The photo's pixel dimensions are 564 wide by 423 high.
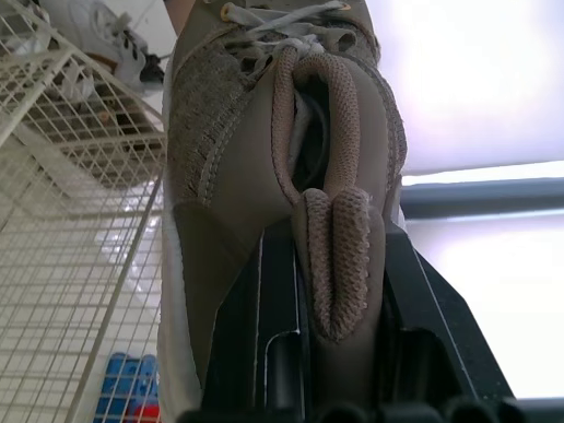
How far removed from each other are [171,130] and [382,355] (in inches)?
3.67

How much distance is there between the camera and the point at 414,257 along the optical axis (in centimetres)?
7.3

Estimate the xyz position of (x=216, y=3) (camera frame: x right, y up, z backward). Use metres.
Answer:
(-0.025, 0.078, -0.161)

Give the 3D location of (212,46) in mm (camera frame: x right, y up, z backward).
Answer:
(-24, 56, -145)

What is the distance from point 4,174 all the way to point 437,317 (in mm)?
417

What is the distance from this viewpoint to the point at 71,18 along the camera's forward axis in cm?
43.1

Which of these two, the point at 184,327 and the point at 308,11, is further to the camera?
the point at 308,11

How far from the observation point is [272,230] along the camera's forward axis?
81mm

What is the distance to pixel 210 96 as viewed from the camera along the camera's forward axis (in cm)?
12.6

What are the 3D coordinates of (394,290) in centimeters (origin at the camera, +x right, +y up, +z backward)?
(1.7, -1.2, -6.5)

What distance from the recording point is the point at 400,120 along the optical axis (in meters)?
0.112

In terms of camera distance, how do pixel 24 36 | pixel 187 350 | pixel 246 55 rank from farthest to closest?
1. pixel 24 36
2. pixel 246 55
3. pixel 187 350

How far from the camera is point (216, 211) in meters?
0.103

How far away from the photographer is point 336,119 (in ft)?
0.312

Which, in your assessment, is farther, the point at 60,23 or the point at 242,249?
the point at 60,23

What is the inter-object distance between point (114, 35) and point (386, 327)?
1.639ft

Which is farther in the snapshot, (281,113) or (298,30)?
(298,30)

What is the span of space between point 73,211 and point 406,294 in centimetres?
41.8

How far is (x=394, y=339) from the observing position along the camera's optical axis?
0.203ft

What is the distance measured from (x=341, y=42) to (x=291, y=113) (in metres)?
0.046

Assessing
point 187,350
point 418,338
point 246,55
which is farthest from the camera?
point 246,55

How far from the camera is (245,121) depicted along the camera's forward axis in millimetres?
109

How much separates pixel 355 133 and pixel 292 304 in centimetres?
4.6
